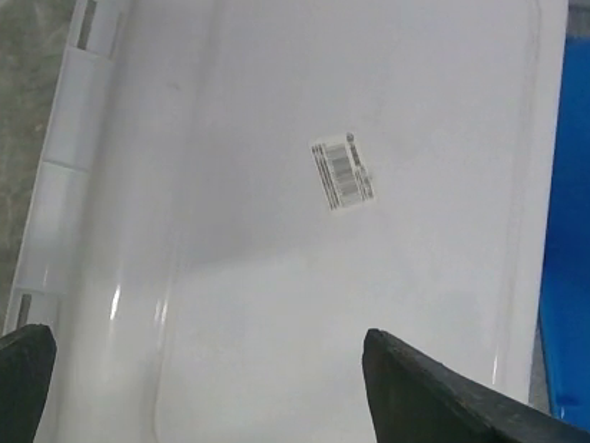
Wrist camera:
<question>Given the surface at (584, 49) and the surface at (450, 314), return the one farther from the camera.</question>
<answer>The surface at (584, 49).</answer>
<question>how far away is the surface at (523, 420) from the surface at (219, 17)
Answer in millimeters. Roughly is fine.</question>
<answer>235mm.</answer>
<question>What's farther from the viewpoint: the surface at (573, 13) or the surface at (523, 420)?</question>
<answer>The surface at (573, 13).</answer>
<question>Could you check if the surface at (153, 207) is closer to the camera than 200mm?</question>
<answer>Nope.</answer>
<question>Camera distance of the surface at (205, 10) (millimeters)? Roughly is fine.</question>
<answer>269mm.</answer>
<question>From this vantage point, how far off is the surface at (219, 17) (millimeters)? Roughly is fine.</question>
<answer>273mm.</answer>
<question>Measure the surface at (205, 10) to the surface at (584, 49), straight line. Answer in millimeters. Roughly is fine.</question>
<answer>384mm.</answer>
